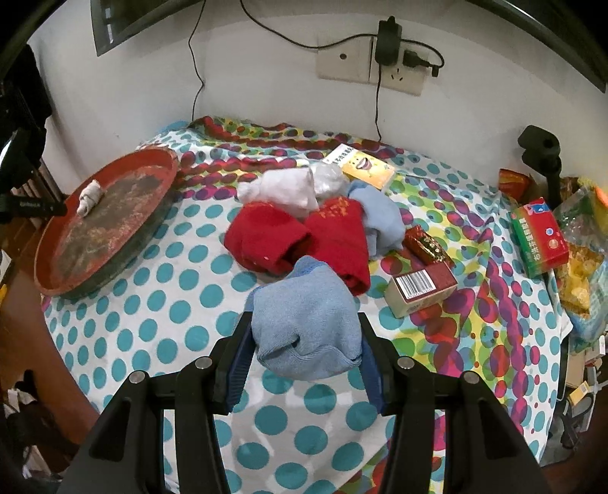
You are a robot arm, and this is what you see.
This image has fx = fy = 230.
> Work out whether the surface at 371,384 or the surface at 407,331 is the more distant one.
The surface at 407,331.
> As seen in the photo, which lies farther from the camera: the surface at 401,164 or the surface at 181,258?
The surface at 401,164.
> Is the distance from the camera to the surface at 476,241 greater than the distance to the surface at 264,325? (Y/N)
Y.
> How far from the camera would you say the surface at 181,113 is? Roughly is fine.
Roughly 17 inches.
> Measure how far the surface at 181,258 and the surface at 264,325 are from each other. Roughly is fine.
Roughly 7 inches.
> Quick check: how far is the surface at 476,241 from the surface at 181,113? Roughly is fine.
Roughly 25 inches.
> Report the point-to-point distance between the surface at 407,331 and the surface at 371,384. Roughly is fine.
Roughly 5 inches.
